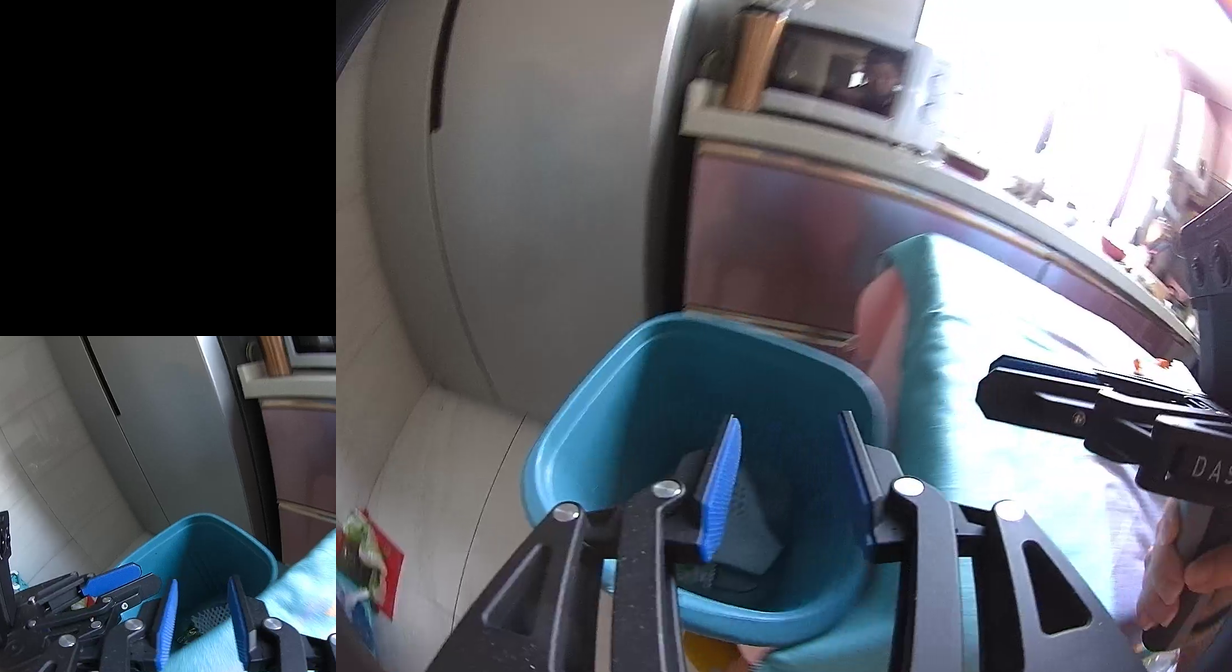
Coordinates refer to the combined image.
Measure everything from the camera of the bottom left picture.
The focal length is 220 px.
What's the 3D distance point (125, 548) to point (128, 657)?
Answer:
147.4 cm
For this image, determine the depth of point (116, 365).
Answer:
63.2 cm
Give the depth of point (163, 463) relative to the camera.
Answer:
81.5 cm
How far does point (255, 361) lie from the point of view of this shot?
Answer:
48.2 cm
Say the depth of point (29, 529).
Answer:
108.1 cm
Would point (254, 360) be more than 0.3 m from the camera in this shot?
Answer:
Yes
